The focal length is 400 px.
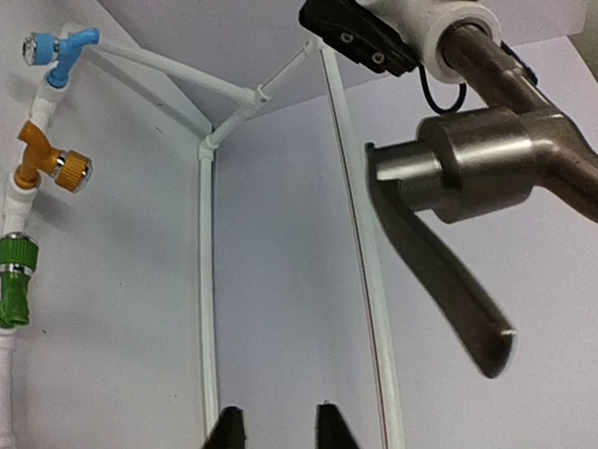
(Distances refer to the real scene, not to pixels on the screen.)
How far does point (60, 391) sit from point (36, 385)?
0.04m

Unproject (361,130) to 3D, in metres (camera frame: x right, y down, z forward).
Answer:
(0.140, -0.208, 0.871)

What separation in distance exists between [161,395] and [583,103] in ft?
3.26

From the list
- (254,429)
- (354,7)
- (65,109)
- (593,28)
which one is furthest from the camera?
(593,28)

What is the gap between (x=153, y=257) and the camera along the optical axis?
64.2cm

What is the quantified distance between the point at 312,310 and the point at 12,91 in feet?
2.02

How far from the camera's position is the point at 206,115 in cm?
93.8

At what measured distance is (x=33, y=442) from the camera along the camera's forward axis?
33.5 centimetres

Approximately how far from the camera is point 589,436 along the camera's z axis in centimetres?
48.0

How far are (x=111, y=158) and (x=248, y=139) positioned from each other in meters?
0.43

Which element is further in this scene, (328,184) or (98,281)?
(328,184)

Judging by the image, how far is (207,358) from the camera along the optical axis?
2.264 feet

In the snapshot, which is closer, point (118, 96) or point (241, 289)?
point (118, 96)

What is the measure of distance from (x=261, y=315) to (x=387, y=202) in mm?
713

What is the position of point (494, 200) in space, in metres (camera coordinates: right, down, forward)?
(0.052, -0.006, 0.098)

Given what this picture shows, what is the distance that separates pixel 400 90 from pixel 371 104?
0.07 meters

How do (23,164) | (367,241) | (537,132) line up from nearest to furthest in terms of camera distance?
(537,132)
(23,164)
(367,241)

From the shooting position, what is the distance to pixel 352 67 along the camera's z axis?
875 millimetres

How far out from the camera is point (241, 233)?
34.14 inches

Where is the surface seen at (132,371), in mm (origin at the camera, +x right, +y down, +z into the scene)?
(-240, 215, 525)

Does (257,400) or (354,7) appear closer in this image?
(354,7)

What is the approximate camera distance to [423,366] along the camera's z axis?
63.9 centimetres

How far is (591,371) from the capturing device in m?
0.52
